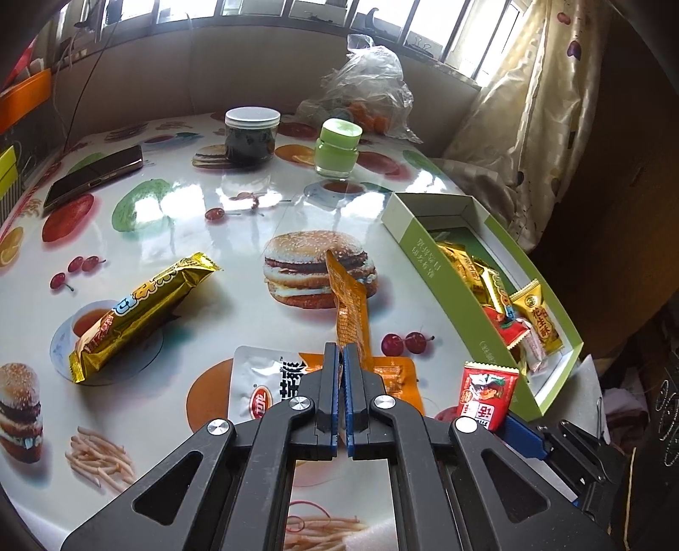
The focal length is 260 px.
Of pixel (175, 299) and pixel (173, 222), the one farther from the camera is pixel (173, 222).
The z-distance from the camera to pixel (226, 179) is 10.1 inches.
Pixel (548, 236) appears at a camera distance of 27.8 inches.
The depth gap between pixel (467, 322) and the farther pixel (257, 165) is 3.8 inches.
